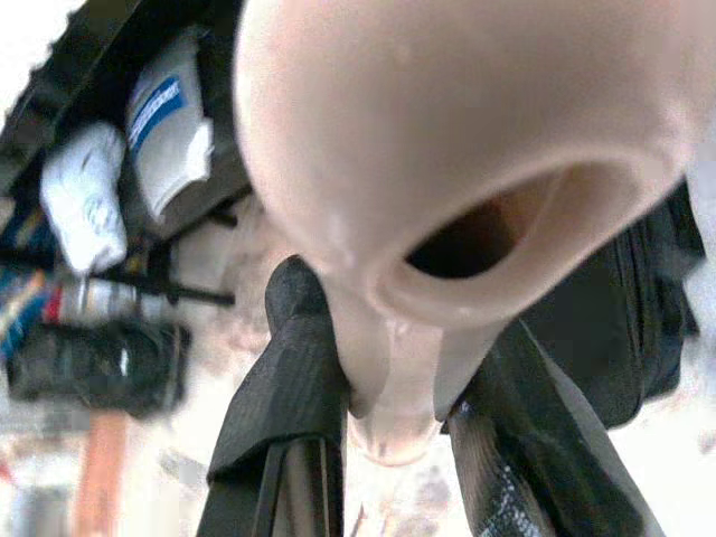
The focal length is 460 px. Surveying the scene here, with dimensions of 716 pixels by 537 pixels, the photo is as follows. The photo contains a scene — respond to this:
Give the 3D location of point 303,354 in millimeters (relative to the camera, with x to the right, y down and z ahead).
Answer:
(-8, 12, 64)

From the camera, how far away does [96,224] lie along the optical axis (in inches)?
28.15

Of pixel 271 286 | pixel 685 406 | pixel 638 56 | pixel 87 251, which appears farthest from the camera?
pixel 87 251

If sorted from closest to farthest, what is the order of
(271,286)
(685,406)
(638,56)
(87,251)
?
(638,56)
(271,286)
(685,406)
(87,251)

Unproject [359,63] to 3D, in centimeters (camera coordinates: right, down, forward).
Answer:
(0.0, -2.4, 5.2)

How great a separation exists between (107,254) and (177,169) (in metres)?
0.215

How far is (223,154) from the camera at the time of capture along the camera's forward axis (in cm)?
62.4

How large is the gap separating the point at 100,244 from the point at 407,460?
75.1 centimetres

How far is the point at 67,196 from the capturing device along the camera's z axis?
72.0cm

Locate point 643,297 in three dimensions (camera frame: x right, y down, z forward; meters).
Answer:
(0.302, 0.028, 0.478)

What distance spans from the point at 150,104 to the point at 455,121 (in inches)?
28.45

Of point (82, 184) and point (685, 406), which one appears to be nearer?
point (685, 406)

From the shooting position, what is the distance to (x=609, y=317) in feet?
1.524

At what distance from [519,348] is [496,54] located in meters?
0.039

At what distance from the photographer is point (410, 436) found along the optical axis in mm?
83

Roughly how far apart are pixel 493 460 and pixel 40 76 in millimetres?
704

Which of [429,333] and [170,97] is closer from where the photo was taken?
[429,333]

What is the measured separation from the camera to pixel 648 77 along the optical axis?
0.046 meters

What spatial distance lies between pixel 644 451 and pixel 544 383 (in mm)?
695

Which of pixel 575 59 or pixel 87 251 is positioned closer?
pixel 575 59

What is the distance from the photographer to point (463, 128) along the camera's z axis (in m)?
0.054

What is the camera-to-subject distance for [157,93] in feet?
2.154

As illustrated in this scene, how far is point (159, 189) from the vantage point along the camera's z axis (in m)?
0.650
